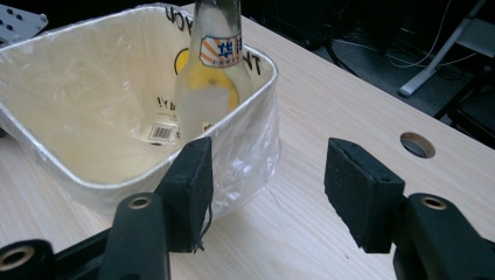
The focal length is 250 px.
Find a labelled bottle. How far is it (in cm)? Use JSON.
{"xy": [214, 84], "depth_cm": 17.5}
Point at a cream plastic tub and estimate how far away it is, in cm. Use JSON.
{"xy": [88, 75], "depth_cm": 22.7}
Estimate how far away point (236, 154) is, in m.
0.191
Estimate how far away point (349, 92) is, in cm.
42.8
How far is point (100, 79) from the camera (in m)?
0.239
